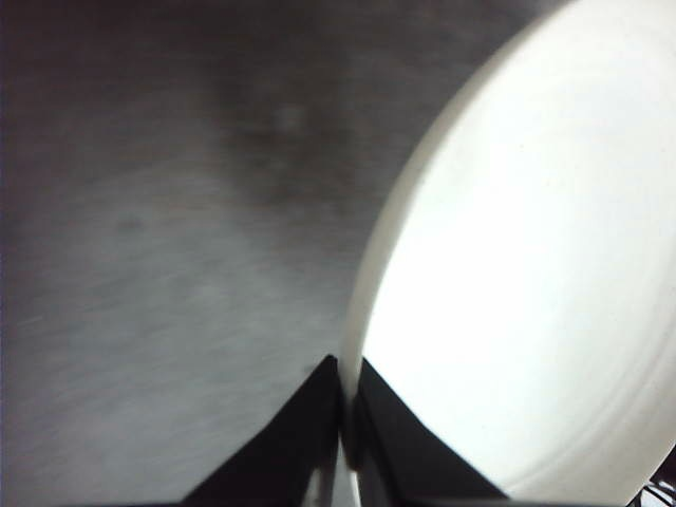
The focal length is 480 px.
What is the true 3D distance from the spot at (612, 20) to the spot at (565, 153)?
Options: 25 mm | 39 mm
39 mm
Is the spot at (565, 153) further away from the camera than the spot at (612, 20)?
Options: No | Yes
Yes
From where the camera stands, is the spot at (534, 320) or the spot at (116, 485) closer?
Options: the spot at (116, 485) | the spot at (534, 320)
the spot at (534, 320)
Say the depth of the spot at (232, 165).
Options: 223 mm | 137 mm | 585 mm | 361 mm
223 mm
Where along the depth axis is the spot at (155, 176), counting from the camera?
Options: 207 mm | 135 mm | 317 mm
207 mm
